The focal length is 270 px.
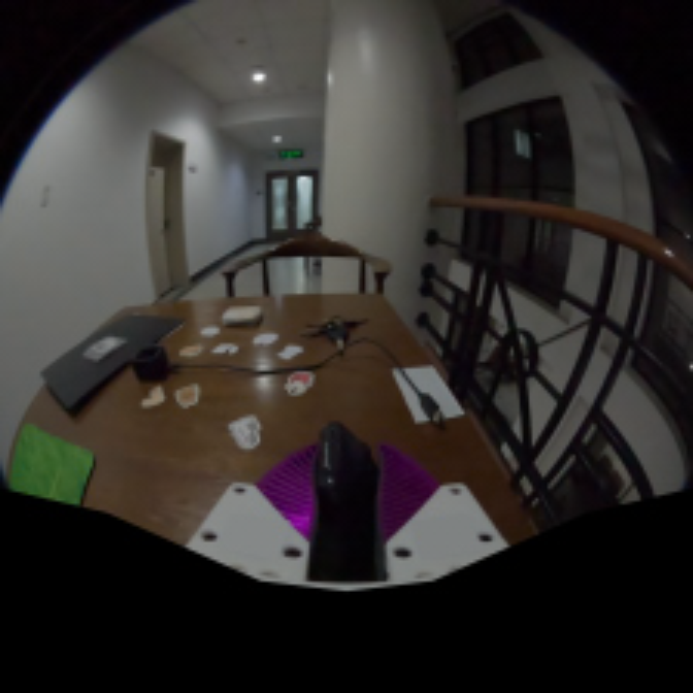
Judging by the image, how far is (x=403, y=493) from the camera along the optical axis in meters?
0.097

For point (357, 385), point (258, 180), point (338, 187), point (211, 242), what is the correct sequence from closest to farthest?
point (357, 385), point (338, 187), point (211, 242), point (258, 180)

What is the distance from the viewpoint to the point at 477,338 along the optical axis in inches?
39.81

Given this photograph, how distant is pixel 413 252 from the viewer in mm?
1355

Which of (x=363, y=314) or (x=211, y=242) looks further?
(x=211, y=242)

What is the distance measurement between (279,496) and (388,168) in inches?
56.88

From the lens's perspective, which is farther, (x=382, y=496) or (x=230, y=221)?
(x=230, y=221)

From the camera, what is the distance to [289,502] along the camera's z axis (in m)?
0.090

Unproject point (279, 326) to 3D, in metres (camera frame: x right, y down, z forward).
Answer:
(-0.117, -0.034, 0.463)

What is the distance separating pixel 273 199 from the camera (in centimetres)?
582.4

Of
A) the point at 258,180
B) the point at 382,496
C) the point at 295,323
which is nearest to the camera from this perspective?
the point at 382,496

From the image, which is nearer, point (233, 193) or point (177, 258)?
point (177, 258)

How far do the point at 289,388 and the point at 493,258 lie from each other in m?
0.852

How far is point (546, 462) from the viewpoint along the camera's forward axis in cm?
115.5

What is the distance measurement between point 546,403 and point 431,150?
1777mm

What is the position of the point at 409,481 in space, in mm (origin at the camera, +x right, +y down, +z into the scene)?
(27, 59, 105)

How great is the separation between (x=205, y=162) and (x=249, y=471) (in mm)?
4537

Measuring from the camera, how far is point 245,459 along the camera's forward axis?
21.4 centimetres

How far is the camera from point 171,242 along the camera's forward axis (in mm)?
2865

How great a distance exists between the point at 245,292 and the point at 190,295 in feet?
2.477

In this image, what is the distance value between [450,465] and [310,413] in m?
0.149

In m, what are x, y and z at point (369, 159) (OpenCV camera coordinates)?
(0.118, -0.966, 1.159)

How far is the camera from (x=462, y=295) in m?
1.114
